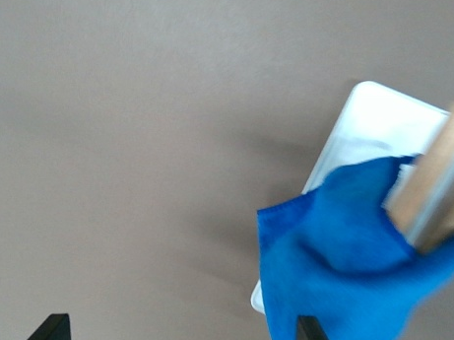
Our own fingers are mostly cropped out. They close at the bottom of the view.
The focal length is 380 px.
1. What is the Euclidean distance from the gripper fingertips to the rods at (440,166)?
16.7 cm
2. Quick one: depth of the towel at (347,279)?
23.9 cm
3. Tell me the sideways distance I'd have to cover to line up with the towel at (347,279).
right: 9.8 cm
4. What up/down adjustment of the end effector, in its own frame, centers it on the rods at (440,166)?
up: 7.4 cm
